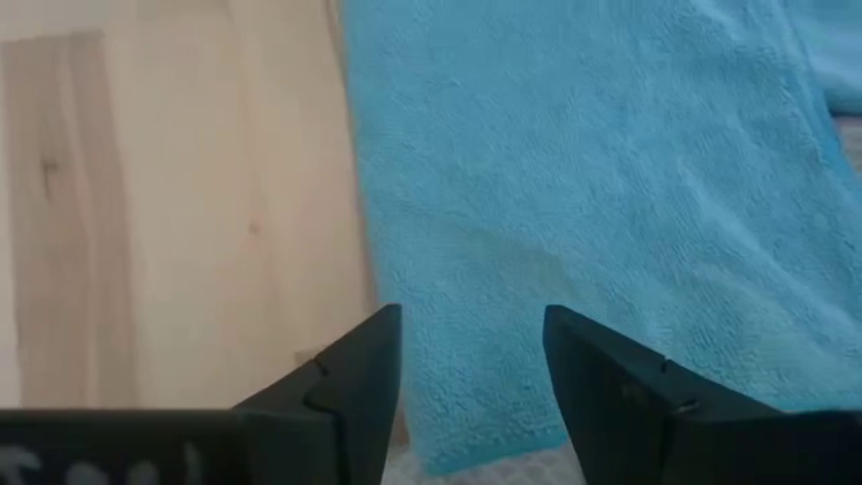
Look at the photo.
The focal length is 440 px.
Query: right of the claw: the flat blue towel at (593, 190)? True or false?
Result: true
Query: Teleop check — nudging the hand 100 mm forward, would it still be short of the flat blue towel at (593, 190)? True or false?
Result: false
